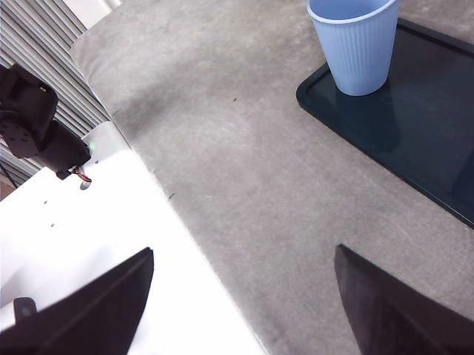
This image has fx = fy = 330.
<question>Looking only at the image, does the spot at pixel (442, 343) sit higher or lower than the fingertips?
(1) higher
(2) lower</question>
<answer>2</answer>
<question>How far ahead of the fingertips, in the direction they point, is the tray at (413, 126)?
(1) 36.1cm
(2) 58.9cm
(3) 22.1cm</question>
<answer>3</answer>
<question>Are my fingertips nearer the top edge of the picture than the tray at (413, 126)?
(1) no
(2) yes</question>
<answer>1</answer>
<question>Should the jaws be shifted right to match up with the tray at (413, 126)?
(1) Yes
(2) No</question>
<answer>1</answer>
